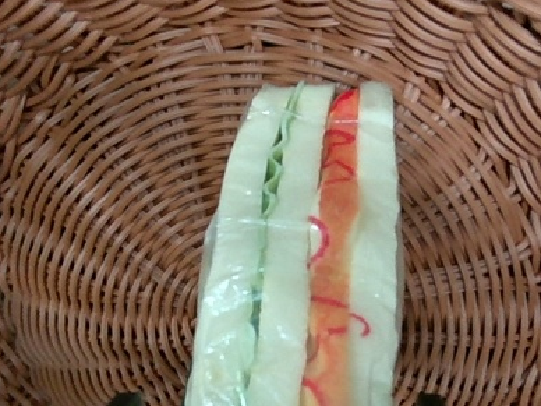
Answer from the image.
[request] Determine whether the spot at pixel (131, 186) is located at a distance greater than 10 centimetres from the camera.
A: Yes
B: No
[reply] A
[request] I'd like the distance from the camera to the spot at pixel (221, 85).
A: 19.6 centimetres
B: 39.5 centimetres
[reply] A
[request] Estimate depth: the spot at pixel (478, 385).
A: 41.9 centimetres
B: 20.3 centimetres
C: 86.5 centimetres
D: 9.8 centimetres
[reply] B
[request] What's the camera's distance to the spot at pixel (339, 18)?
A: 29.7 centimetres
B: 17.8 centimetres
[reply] B
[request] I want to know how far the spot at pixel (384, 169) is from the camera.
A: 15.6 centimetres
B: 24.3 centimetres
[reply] A
